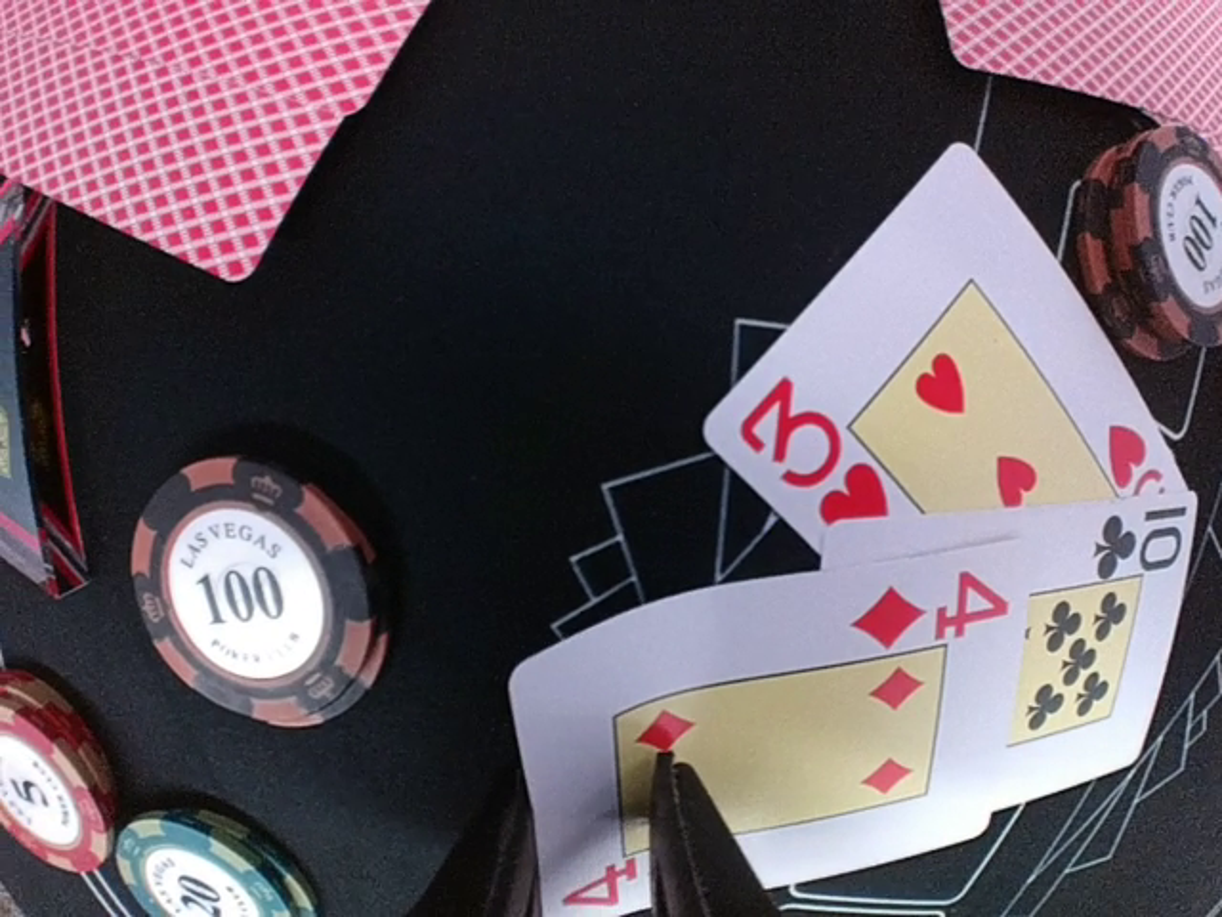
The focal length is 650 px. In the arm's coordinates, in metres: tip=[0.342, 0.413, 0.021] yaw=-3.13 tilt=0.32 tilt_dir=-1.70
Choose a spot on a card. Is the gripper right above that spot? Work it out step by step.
Card: pixel (837, 702)
Where the gripper would land: (595, 786)
Offset right in the image ≈ 0.038 m
Offset up in the image ≈ 0.014 m
Image right, in the arm's axes = (cos(yaw), sin(yaw)) = (cos(-3.13), sin(-3.13)) = (-1.000, -0.012)
Image up, in the arm's axes = (-sin(yaw), cos(yaw)) = (0.012, -1.000)
Move = offset right * image right + offset up * image up = 0.038 * (-1.000, -0.012) + 0.014 * (0.012, -1.000) = (-0.038, -0.014) m
New position = tip + move = (0.342, 0.413) + (-0.038, -0.014) = (0.304, 0.399) m
Distance to move = sqrt((-0.038)^2 + (-0.014)^2) = 0.040 m
Lined up (within 0.02 m)? 0.040 >= 0.02, so no
